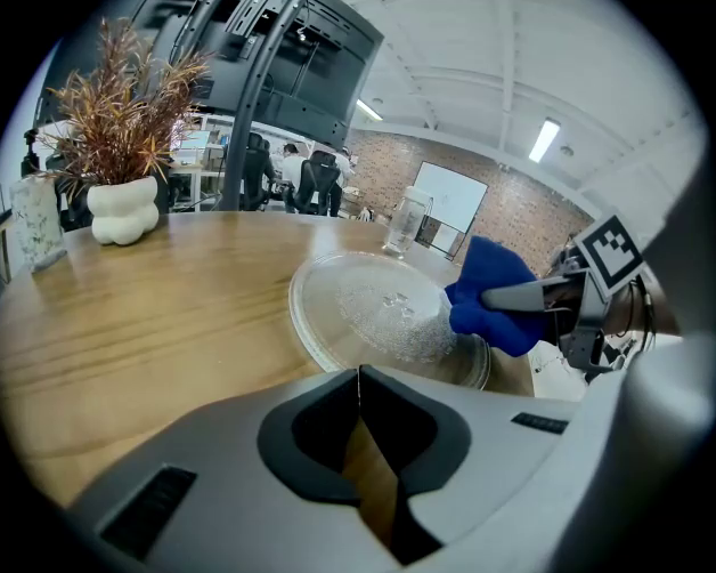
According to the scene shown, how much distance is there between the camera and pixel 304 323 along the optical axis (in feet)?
0.444

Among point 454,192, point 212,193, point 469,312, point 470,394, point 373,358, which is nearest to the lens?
point 470,394

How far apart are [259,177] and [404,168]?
308.7 centimetres

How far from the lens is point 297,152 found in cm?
190.3

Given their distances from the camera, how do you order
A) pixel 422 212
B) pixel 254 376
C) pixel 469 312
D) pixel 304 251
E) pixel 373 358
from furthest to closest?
pixel 422 212
pixel 304 251
pixel 469 312
pixel 373 358
pixel 254 376

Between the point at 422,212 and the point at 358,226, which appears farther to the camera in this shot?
the point at 358,226

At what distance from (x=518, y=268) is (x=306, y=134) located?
72.3cm

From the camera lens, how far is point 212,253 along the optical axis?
17.1cm

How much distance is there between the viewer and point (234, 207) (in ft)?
1.363

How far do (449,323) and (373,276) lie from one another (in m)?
0.123

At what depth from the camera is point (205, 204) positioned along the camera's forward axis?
5.797ft

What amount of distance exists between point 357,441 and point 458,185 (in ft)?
10.881

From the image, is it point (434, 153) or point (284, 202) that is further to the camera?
point (434, 153)

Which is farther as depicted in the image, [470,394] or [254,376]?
[254,376]

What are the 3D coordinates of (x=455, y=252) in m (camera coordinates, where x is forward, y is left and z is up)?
(3.078, -1.905, 0.660)

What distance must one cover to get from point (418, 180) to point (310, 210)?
1948mm

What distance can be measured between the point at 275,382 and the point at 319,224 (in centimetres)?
38.4

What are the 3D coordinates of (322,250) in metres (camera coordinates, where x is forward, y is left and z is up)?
(0.277, 0.059, 0.059)

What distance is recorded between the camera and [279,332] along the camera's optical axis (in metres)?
0.123

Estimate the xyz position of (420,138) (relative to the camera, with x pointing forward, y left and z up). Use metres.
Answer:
(2.930, -1.341, 3.200)

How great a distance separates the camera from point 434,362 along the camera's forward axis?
148 mm

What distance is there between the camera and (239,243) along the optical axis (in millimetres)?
210

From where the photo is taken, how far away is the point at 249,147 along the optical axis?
1267 mm
